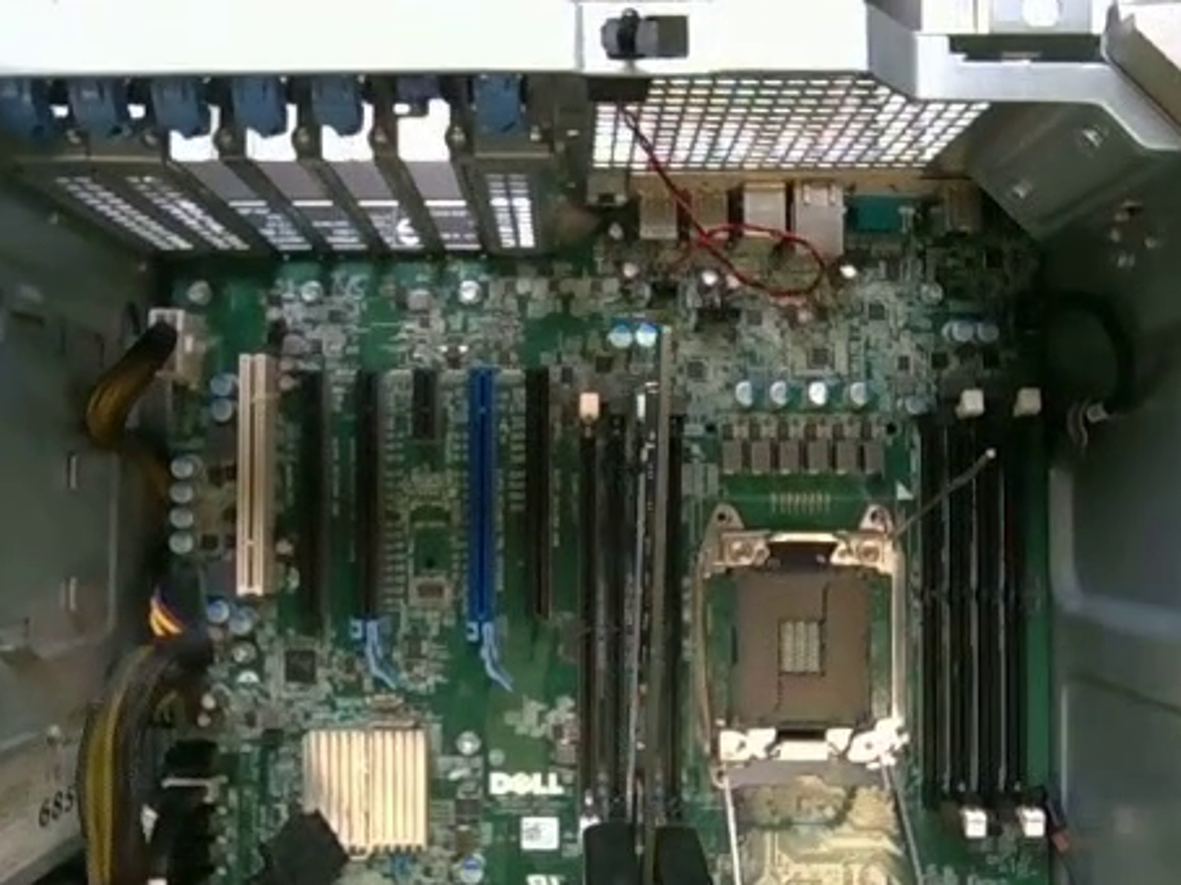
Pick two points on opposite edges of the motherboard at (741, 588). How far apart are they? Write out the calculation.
True size ≈ 30.5 cm
Edge pixels: (206, 619), (1043, 571)
Size in the image = √((1043 - 206)² + (619 - 571)²) = 838 px
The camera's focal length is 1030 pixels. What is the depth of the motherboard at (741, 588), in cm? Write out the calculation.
Distance = focal length · true size / size in the image = 1030 · 30.5 / 838 = 37.5 cm
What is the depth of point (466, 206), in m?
0.318
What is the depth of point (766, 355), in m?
0.378
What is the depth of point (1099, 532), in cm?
34.7
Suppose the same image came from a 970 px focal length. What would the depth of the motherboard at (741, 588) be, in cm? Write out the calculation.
Distance = focal length · true size / size in the image = 970 · 30.5 / 838 = 35.3 cm
